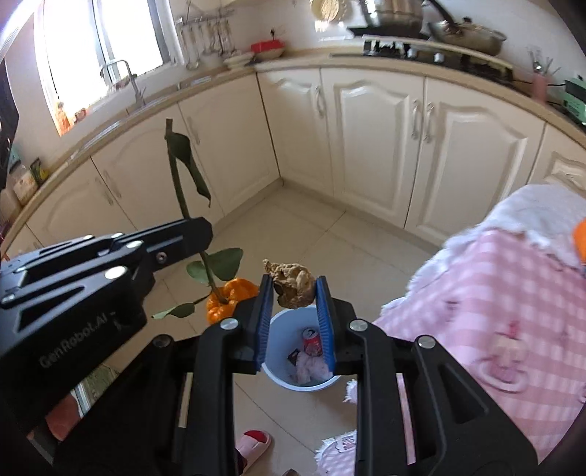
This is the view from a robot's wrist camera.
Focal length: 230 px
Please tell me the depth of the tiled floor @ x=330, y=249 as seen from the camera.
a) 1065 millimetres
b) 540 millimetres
a)
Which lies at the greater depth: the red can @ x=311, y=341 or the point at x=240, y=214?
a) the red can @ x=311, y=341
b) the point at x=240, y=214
b)
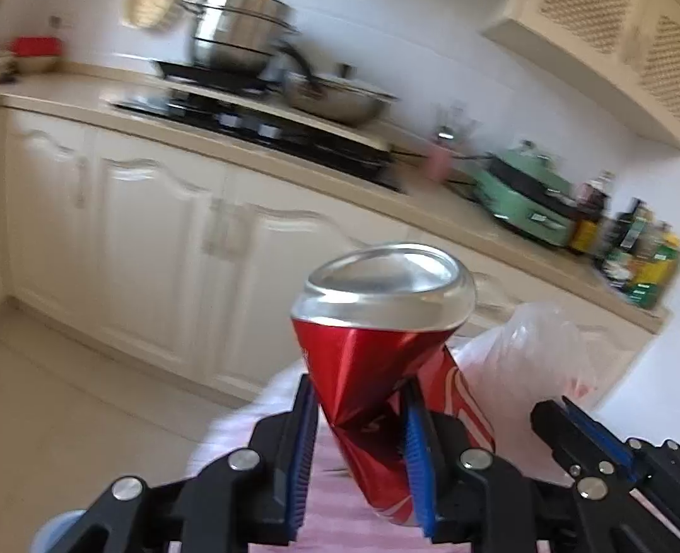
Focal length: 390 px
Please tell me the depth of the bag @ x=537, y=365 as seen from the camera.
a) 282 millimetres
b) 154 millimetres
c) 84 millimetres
b)
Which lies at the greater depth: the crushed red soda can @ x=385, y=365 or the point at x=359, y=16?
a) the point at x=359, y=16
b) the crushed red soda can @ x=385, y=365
a)
